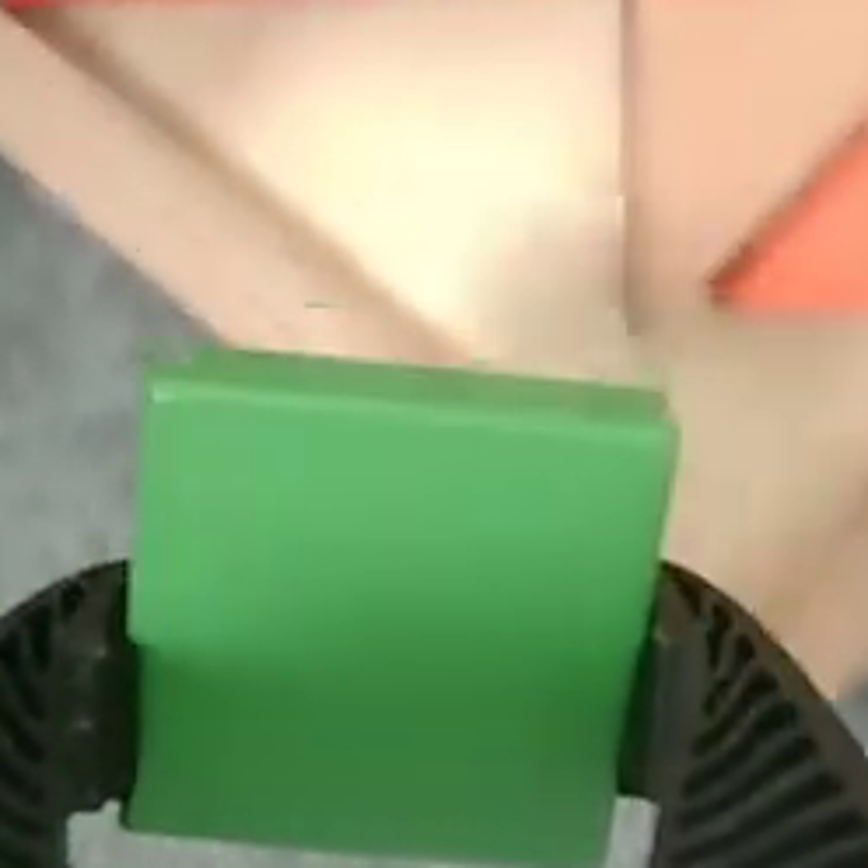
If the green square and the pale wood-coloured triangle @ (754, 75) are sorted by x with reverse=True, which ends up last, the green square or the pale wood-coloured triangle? the green square
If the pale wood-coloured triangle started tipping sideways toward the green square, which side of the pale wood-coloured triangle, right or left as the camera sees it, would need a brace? left
